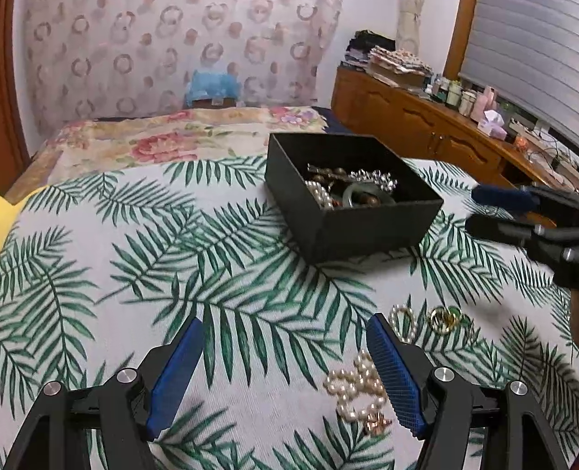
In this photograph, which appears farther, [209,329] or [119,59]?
[119,59]

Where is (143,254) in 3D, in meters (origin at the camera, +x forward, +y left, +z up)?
(0.204, 0.117, -0.015)

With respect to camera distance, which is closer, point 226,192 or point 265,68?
point 226,192

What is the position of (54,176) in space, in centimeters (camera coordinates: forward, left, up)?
(67.8, 77.9, 20.9)

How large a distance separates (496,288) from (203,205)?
0.31m

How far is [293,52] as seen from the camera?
176.8 cm

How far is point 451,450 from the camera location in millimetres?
42

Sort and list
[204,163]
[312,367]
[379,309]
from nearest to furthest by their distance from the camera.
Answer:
[312,367]
[379,309]
[204,163]

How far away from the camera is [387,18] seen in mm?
1688

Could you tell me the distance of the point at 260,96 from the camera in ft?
6.32

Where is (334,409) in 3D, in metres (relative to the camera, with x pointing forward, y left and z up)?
(0.141, -0.027, -0.102)

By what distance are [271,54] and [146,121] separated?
1131 mm

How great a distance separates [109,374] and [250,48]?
211.0 cm

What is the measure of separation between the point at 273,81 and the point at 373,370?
2.12 meters

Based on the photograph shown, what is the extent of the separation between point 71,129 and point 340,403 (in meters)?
1.46

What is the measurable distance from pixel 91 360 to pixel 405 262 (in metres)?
0.26

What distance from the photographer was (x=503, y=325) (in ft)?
0.65

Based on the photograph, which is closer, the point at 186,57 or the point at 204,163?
the point at 204,163

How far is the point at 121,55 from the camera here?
1.34m

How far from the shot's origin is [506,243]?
0.13 m

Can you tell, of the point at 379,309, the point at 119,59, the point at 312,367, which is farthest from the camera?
the point at 119,59

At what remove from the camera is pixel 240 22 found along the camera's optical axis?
1.52 meters

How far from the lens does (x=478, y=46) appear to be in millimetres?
1217
